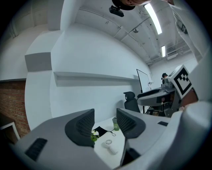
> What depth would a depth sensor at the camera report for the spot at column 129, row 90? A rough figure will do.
128 centimetres
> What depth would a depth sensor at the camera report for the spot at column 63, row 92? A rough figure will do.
55 centimetres
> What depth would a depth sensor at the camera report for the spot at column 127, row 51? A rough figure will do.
161 centimetres
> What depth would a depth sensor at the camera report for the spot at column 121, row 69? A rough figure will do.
106 centimetres
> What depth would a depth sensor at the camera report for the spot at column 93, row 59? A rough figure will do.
74 centimetres
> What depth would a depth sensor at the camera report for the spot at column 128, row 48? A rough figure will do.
185 centimetres
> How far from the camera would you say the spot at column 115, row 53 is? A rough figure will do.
111 centimetres
